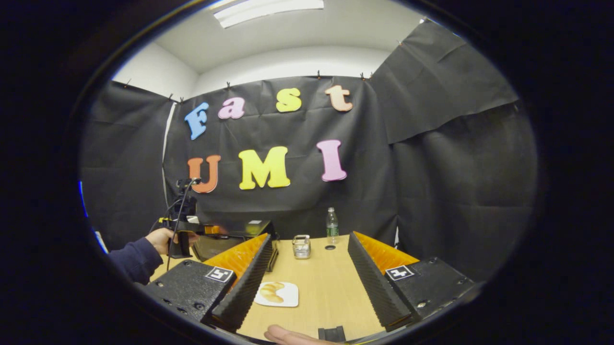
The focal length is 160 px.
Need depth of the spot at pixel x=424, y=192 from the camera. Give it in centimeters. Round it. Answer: 69 cm.
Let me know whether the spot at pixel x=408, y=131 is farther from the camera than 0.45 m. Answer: Yes.
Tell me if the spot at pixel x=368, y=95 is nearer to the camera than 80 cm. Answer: No.
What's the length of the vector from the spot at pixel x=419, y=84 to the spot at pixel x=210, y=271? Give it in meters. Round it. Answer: 1.19 m.
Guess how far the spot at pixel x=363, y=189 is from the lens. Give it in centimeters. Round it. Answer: 98 cm.
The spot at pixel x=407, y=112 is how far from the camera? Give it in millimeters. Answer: 776 mm.
